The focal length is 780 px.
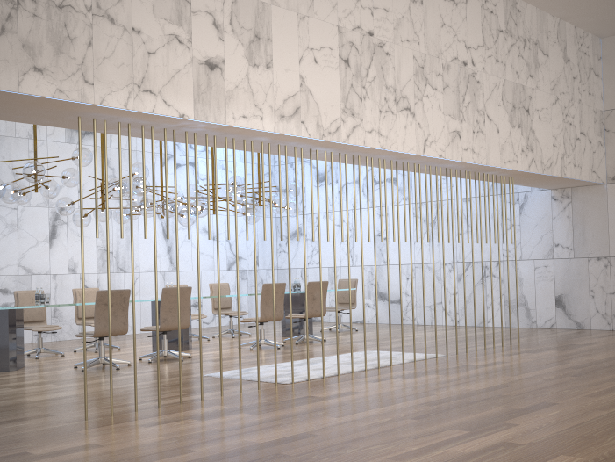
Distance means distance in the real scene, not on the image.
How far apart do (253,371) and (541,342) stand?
16.2 feet

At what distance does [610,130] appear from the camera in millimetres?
13429

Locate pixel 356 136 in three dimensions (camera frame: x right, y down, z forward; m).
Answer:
(0.53, -1.02, 8.49)

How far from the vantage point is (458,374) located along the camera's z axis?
8.29 meters

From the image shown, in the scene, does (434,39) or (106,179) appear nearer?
(106,179)

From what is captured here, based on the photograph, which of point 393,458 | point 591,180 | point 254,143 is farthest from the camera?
point 591,180

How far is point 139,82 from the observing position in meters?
6.43

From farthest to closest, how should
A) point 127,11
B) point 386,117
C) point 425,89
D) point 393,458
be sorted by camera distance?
point 425,89 > point 386,117 > point 127,11 > point 393,458

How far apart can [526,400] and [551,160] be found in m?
6.18

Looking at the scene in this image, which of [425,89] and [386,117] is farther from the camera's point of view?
[425,89]

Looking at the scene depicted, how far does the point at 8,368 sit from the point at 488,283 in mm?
8948

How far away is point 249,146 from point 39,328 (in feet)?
16.6

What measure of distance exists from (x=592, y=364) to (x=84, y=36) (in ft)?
21.0

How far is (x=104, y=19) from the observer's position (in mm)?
6218

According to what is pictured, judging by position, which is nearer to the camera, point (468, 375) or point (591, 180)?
point (468, 375)

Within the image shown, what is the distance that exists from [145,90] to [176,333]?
5998mm

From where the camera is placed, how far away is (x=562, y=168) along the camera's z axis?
1221 cm

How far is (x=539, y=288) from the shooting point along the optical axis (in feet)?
46.6

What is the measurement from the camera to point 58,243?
14.5 meters

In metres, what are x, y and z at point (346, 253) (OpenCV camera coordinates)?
(0.86, 0.50, 17.33)

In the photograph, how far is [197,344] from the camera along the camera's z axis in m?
12.8

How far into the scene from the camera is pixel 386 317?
1655 centimetres

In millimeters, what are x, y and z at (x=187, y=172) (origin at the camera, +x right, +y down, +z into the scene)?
(-1096, -531, 7084)
